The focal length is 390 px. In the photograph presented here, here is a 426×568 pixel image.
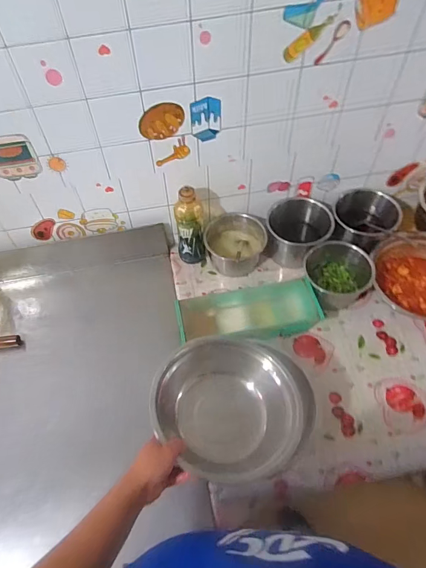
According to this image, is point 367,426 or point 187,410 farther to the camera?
point 367,426

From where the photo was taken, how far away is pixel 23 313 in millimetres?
963

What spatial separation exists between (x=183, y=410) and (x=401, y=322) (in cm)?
56.0

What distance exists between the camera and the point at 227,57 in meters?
0.710

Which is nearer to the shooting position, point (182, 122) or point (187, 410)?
point (187, 410)

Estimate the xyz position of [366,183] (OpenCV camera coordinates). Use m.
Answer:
(0.381, -0.250, 1.010)

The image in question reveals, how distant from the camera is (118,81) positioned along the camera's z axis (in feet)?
2.284

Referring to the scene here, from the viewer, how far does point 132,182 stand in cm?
87.7

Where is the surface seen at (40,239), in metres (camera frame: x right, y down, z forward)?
(-0.436, -0.112, 0.957)

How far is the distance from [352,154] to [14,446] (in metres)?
0.976

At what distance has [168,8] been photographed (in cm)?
63.2

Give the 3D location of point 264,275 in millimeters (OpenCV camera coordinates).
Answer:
(130, -20, 1010)

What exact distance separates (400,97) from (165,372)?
0.731 metres

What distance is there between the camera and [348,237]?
99.8 centimetres

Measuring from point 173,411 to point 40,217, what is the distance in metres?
0.579

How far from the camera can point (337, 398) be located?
2.631 feet

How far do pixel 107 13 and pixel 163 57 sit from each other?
10.8 cm

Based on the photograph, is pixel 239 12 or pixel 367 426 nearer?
pixel 239 12

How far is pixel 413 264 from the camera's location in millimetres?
986

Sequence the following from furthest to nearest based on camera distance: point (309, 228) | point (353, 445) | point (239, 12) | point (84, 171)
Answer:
point (309, 228), point (84, 171), point (353, 445), point (239, 12)

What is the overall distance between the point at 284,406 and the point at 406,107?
681mm

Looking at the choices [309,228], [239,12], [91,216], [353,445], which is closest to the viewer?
[239,12]

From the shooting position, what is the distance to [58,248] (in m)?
1.003
